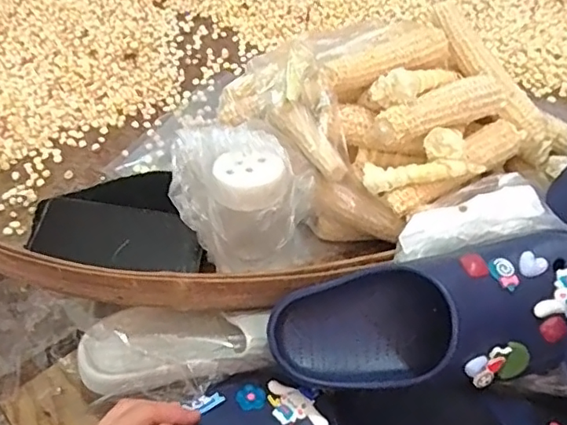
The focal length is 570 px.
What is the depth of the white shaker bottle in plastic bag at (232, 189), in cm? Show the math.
Edge pixels: (242, 124), (242, 271)
Real size ≈ 13.8 cm
Apparent size = 271 − 124 = 147 px
Depth = focal length × real size ÷ apparent size = 570 × 13.8 ÷ 147 = 53.5 cm
